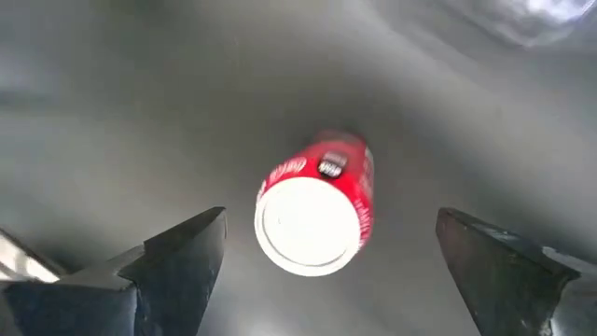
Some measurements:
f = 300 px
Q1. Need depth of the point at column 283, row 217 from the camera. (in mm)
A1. approx. 169 mm

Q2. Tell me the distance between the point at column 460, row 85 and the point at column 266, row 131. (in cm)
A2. approx. 16.5 cm

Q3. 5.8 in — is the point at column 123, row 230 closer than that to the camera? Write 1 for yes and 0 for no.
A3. 0

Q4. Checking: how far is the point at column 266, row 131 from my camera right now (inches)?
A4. approx. 11.1 in

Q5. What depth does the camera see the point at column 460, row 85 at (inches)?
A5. approx. 9.1 in

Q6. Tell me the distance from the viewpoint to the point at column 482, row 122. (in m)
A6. approx. 0.235 m

